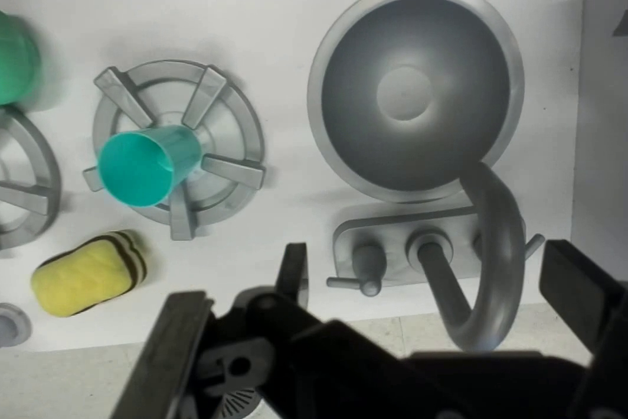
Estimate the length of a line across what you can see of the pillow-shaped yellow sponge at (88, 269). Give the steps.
Physical size ≈ 4.9 cm
Edges: (78, 246), (102, 302)
Size in the image = sqrt((102 - 78)^2 + (302 - 246)^2) = 61 px
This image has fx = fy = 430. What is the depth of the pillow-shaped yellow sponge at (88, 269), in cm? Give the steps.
Distance = focal length * physical size / size in the image = 430 * 4.9 / 61 = 34.5 cm
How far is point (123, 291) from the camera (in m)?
0.357
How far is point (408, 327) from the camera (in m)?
0.937
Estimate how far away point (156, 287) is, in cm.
39.5
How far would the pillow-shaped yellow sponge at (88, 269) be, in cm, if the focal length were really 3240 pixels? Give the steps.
Distance = focal length * physical size / size in the image = 3240 * 4.9 / 61 = 260.3 cm
